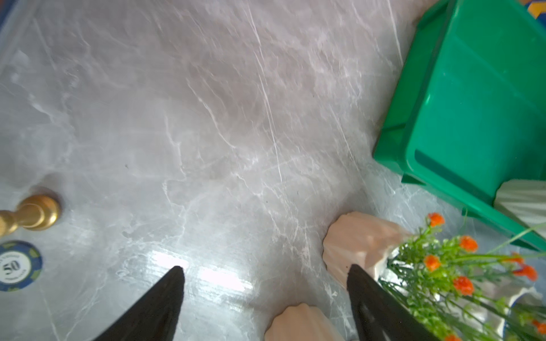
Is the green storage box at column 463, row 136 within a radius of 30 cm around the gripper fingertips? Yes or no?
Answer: no
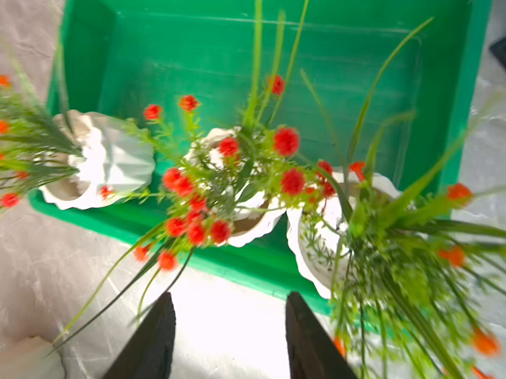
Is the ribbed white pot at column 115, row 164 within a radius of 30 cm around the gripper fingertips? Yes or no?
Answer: yes
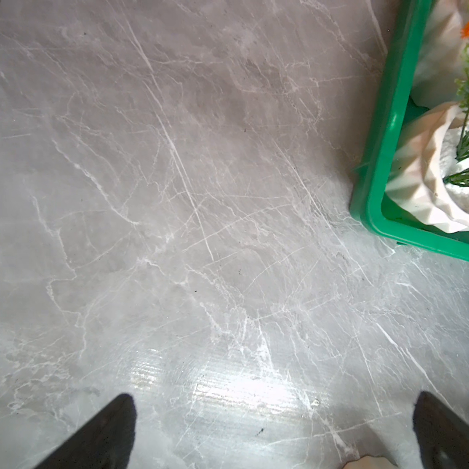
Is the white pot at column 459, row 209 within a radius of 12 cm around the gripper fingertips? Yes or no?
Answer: no
